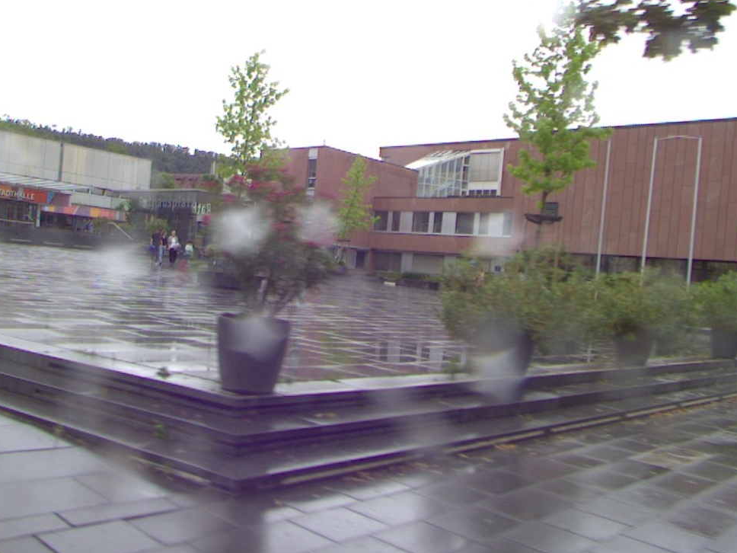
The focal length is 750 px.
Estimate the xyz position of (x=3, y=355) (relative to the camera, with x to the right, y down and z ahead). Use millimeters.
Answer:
(-3463, 721, 6794)

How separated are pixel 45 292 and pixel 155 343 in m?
6.85

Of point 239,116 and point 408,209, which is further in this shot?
point 408,209

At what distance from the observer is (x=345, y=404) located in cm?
642

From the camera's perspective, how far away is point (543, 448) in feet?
24.0

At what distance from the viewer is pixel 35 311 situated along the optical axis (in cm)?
1004

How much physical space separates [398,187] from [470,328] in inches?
2252

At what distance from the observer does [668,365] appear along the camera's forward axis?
42.9 feet

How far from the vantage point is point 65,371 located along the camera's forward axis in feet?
20.9

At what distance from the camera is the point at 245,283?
5658 mm

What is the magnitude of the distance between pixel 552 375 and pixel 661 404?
1.80 meters

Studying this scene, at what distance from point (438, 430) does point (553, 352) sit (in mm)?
2378

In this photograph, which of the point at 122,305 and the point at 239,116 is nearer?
the point at 122,305

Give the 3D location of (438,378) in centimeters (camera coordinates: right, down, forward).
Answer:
(75, 108, 837)

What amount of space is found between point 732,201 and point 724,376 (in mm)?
25268

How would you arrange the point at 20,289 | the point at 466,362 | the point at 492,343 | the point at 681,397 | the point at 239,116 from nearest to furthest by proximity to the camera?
the point at 492,343, the point at 466,362, the point at 681,397, the point at 20,289, the point at 239,116

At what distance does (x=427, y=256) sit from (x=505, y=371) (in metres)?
52.0

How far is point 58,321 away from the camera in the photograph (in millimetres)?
9200

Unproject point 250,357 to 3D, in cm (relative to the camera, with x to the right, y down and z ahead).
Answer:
(-90, 59, 563)

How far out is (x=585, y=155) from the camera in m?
15.8

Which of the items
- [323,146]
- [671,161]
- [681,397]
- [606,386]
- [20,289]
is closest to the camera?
[606,386]

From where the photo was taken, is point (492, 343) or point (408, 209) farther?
point (408, 209)

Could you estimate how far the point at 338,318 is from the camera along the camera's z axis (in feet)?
51.7
